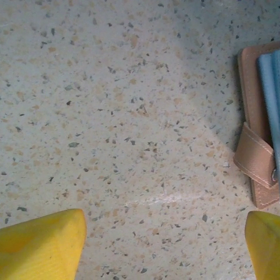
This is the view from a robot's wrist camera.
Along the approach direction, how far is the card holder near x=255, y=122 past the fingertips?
5.9 cm ahead.
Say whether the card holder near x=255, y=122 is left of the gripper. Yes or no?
no
